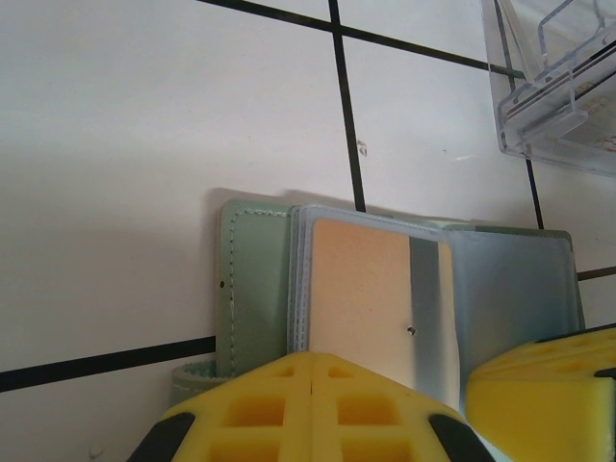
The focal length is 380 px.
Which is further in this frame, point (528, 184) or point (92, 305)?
point (528, 184)

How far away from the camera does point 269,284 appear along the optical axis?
104mm

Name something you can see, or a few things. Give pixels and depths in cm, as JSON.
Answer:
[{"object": "tan card", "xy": [361, 298], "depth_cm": 11.1}, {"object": "open card holder", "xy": [255, 289], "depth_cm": 10.2}]

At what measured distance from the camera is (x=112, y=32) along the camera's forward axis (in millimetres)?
98

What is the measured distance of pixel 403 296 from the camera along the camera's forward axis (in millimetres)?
117

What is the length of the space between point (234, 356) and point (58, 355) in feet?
0.13

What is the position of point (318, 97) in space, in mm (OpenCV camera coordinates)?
(4, -45, 125)

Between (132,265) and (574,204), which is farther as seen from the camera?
(574,204)

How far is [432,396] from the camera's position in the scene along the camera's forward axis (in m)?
0.12

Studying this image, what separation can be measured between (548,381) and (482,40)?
0.486 ft

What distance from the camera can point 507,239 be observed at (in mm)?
150

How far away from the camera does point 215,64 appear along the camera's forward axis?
0.361 ft

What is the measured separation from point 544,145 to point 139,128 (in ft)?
0.56

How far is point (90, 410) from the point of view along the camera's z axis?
0.08m

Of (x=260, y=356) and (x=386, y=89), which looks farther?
(x=386, y=89)

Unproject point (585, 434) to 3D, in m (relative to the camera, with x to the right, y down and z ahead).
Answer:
(0.067, 0.048, 0.090)

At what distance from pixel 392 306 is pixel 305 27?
96 mm

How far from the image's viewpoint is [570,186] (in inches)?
7.40
